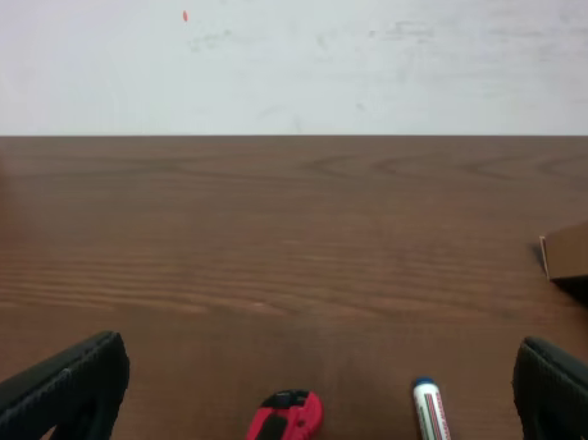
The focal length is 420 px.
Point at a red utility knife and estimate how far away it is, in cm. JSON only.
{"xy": [286, 420], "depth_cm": 24.1}
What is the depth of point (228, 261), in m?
0.377
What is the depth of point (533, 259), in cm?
37.2
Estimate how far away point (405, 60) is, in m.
0.534
